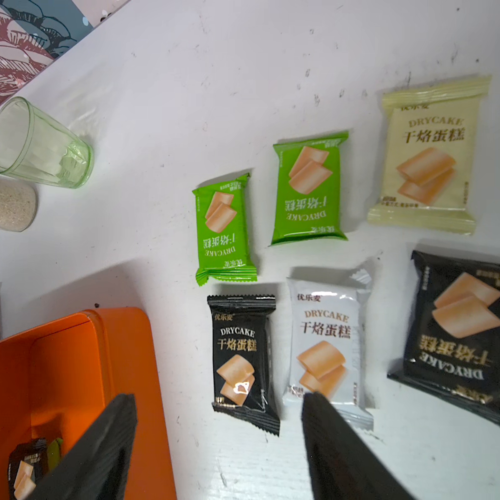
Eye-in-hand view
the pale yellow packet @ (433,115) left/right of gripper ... right
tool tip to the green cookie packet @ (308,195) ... 6 inches
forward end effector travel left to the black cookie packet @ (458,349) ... 2 inches
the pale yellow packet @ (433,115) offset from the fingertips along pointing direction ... 5 inches
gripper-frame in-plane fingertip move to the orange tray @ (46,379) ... left: 7 inches; down: 7 inches
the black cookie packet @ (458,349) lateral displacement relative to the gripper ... right: 5 inches
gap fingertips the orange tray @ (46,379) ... 12 inches
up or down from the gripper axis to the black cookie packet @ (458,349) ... down
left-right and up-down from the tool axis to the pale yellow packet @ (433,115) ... right: 5 inches; up: 3 inches
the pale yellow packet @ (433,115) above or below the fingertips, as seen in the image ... above
